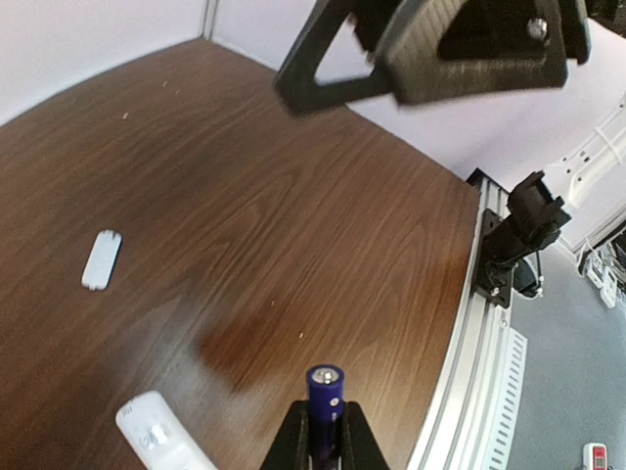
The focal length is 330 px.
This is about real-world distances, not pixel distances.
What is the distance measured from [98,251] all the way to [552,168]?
0.540 meters

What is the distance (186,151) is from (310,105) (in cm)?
35.6

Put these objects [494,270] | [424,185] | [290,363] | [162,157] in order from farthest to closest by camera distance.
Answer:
[424,185] > [494,270] > [162,157] > [290,363]

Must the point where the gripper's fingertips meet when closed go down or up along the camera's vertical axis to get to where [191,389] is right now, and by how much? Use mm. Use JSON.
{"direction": "down", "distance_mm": 69}

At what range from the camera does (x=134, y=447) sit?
0.191 m

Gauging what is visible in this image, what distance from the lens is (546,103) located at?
465mm

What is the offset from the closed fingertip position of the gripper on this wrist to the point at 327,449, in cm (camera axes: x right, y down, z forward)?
(0.1, 0.5, -1.1)

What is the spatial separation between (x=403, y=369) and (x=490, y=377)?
126 millimetres

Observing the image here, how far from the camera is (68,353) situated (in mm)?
220

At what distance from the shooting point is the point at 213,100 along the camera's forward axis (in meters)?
0.486

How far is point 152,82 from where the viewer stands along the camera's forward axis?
0.472 m

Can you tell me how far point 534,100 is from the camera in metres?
0.474

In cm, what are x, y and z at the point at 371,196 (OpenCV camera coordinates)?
(7.1, -6.9, 46.2)

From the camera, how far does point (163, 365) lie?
249 mm

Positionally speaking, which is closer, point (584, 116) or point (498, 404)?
point (498, 404)

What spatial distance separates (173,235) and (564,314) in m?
0.608

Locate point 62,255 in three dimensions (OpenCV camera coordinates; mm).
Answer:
(-265, 10, 266)

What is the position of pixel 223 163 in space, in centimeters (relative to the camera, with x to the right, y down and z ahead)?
(-12.7, -10.7, 40.8)

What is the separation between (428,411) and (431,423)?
0.043 feet

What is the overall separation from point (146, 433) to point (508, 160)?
701mm

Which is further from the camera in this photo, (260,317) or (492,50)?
(260,317)

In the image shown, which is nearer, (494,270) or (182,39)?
(494,270)

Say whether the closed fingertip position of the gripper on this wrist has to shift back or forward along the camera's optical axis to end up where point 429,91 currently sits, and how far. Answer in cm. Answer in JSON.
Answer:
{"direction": "back", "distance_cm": 2.6}

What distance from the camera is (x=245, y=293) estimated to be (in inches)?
12.41

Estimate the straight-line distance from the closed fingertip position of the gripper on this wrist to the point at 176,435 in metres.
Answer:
0.181

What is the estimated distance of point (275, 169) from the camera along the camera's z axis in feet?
1.411

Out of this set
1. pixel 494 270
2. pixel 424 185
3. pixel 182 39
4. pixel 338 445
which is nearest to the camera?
pixel 338 445
